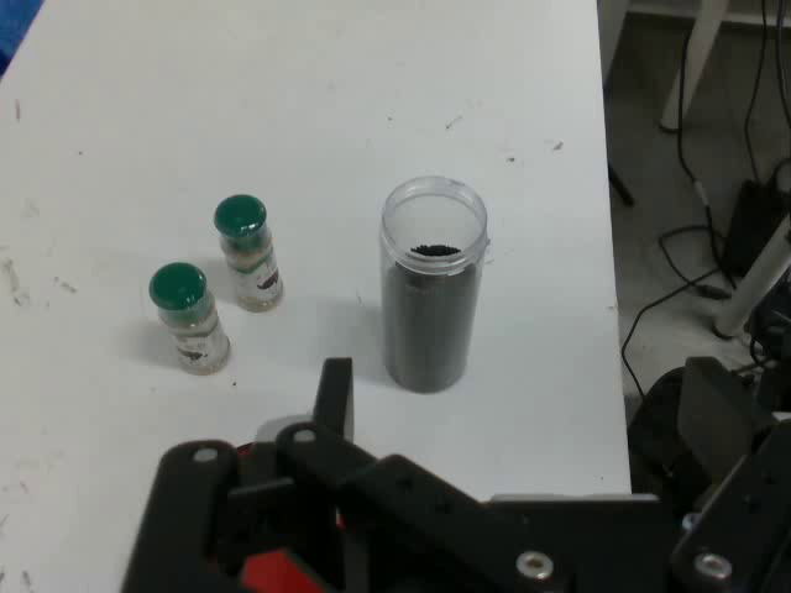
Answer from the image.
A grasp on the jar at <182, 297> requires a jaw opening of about 3 cm.
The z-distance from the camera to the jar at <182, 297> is 49 cm.
